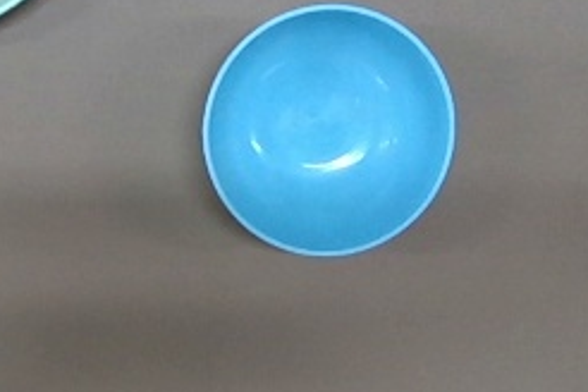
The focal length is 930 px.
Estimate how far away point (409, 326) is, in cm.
56.7
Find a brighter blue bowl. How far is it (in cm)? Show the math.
Pixel: (331, 115)
Edges: (204, 130), (455, 130)
Size in pixels = 455 − 204 = 251 px
Actual size ≈ 13.4 cm
Depth = focal length × actual size ÷ size in pixels = 930 × 13.4 ÷ 251 = 49.6 cm
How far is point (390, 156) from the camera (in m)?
0.523
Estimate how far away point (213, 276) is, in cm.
55.5
